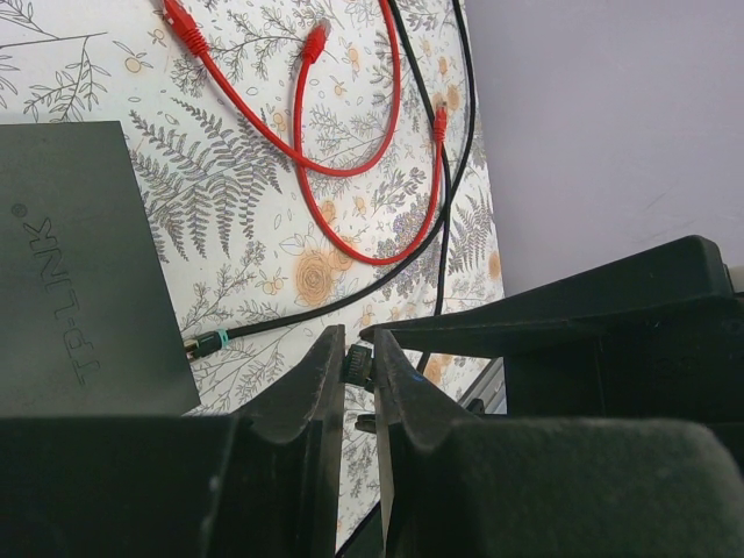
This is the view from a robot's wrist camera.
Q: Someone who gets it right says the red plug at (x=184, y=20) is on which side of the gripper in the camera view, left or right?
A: Left
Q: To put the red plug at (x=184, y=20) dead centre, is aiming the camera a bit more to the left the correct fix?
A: Yes
